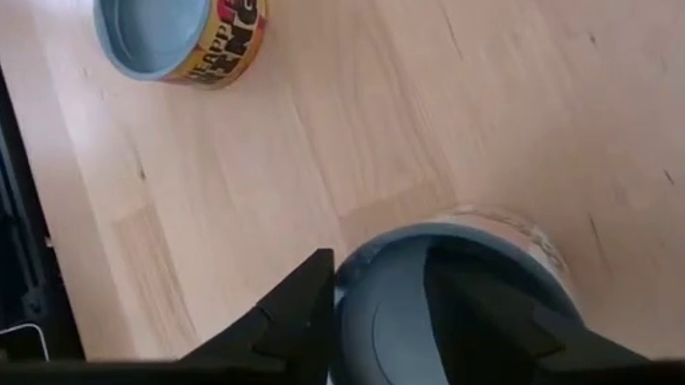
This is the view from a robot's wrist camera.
1. Please tell me the depth of the spot at (527, 149) as seen from the camera. In inches, please.
5.5 inches
2. distance from camera to the spot at (559, 20), in inches?
5.2 inches
3. Can you measure the spot at (161, 322) to the spot at (418, 39), in inches?
7.2 inches
4. How much depth separates the spot at (505, 362) from the spot at (210, 209), in inches?
5.4 inches
5. Taking depth into account, what's the distance between the spot at (505, 362) and the spot at (153, 10), in inches?
6.9 inches
6. Give the depth of the spot at (418, 39) relative to the camera. In inches, please.
6.0 inches
